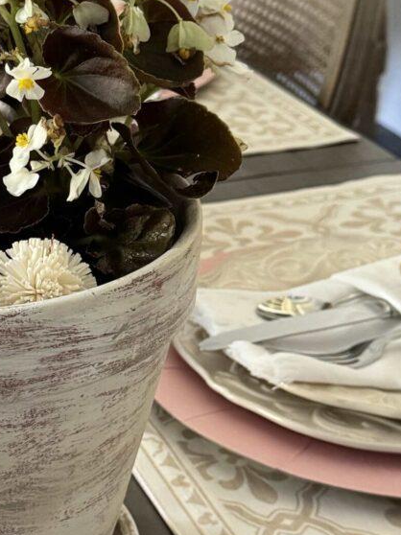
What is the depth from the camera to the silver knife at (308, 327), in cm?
65.7
